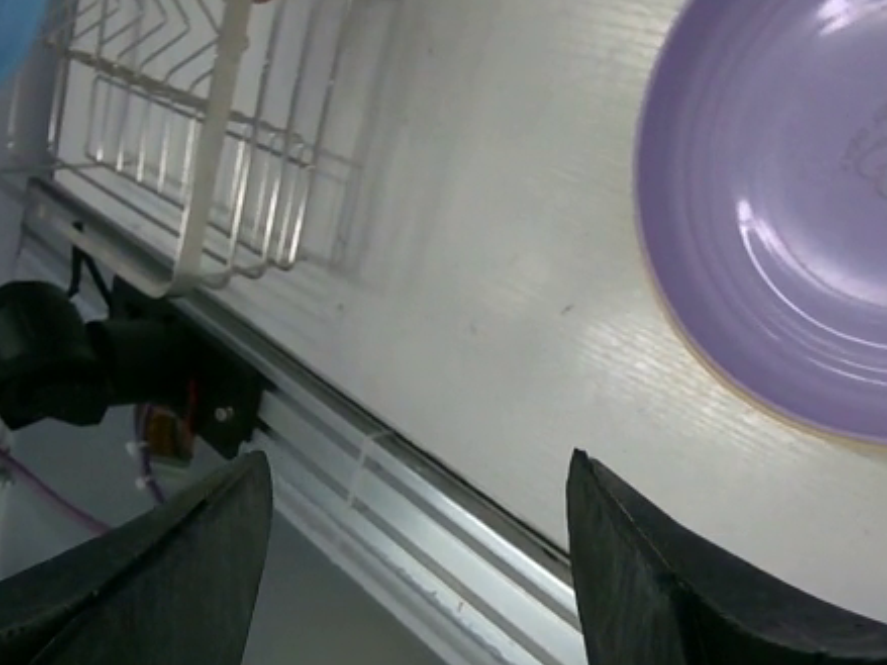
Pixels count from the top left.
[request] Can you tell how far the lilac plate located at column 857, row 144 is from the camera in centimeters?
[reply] Roughly 28.0 cm from the viewpoint.
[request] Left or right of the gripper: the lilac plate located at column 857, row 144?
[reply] Right, I think.
